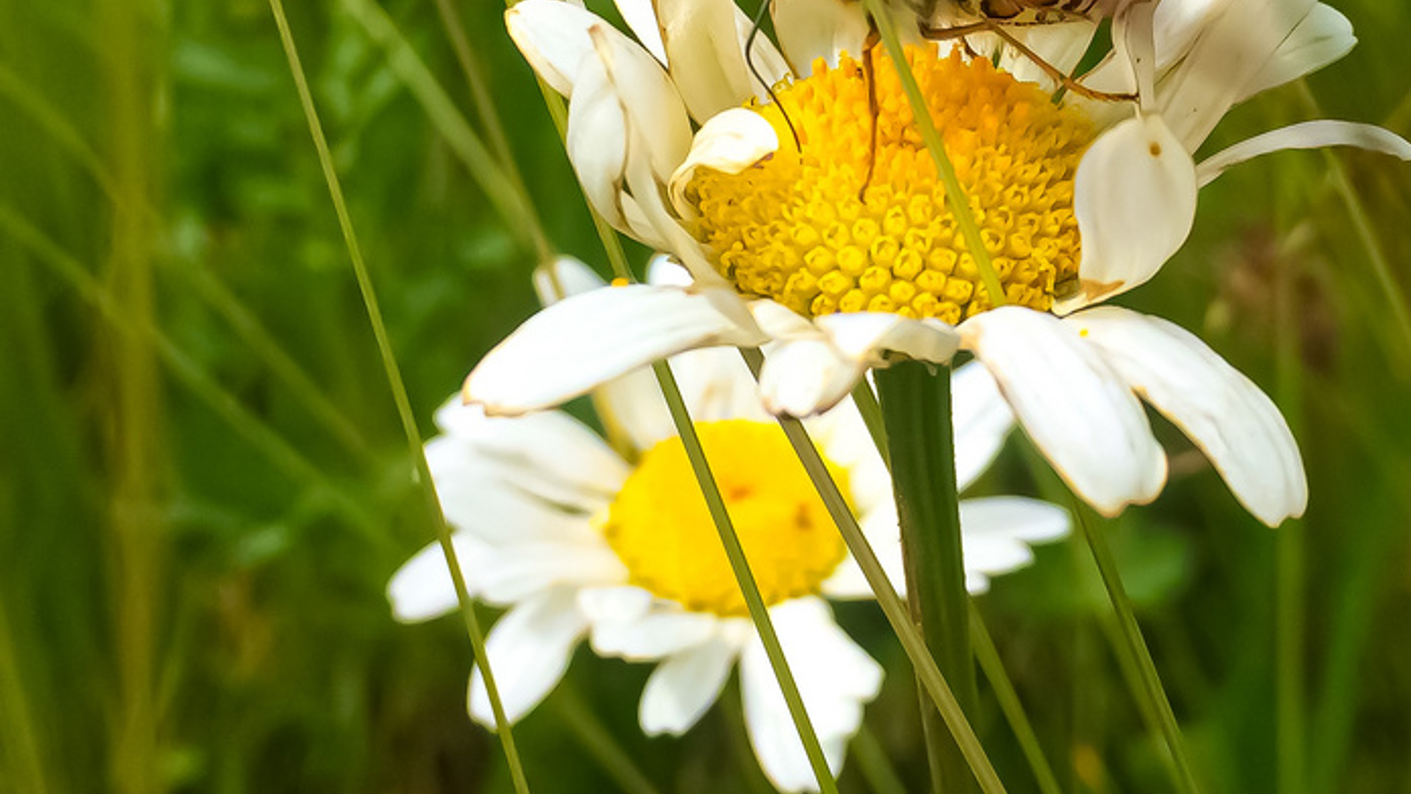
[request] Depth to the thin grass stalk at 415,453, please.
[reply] About 80 millimetres
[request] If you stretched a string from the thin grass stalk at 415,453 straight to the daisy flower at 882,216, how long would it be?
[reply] About 20 millimetres
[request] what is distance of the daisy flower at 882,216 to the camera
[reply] About 90 millimetres
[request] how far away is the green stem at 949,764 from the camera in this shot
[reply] About 83 millimetres
